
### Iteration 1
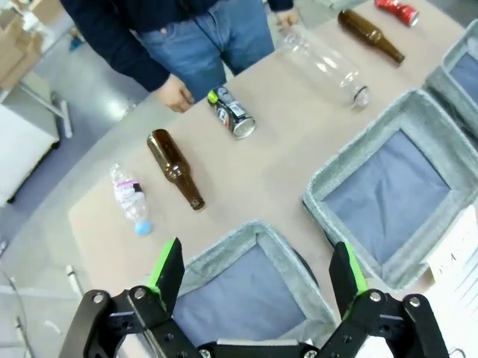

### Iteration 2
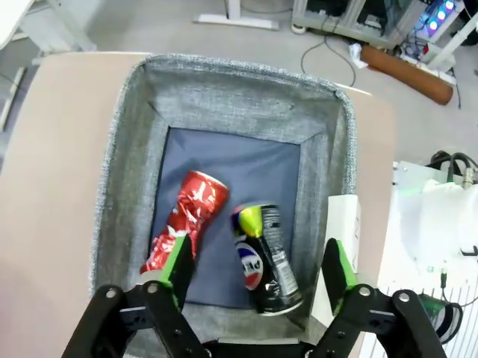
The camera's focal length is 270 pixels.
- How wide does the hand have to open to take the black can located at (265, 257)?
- 4.5 centimeters wide.
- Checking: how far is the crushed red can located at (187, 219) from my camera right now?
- Maybe 26.1 centimeters.
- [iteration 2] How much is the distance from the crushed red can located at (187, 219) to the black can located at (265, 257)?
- About 8.4 centimeters apart.
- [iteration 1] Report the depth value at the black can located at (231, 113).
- About 51.5 centimeters from the camera.
